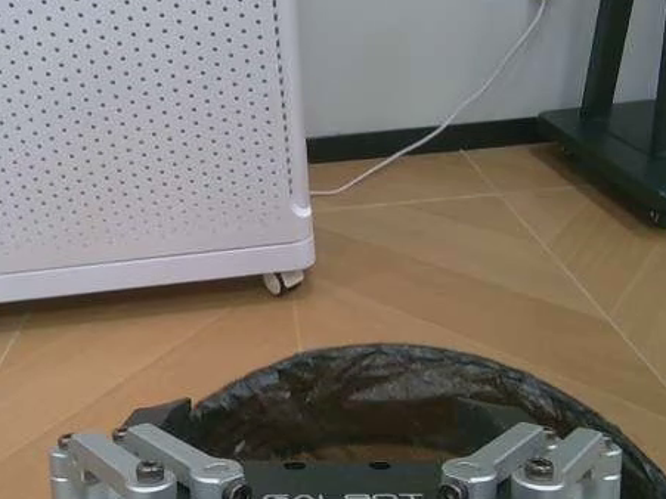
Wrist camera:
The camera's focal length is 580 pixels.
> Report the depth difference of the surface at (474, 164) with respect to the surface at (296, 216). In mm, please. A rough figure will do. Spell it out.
Four hundred seventy-seven millimetres.
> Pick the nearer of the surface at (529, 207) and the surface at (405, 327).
The surface at (405, 327).
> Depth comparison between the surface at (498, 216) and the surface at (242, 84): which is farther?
The surface at (498, 216).
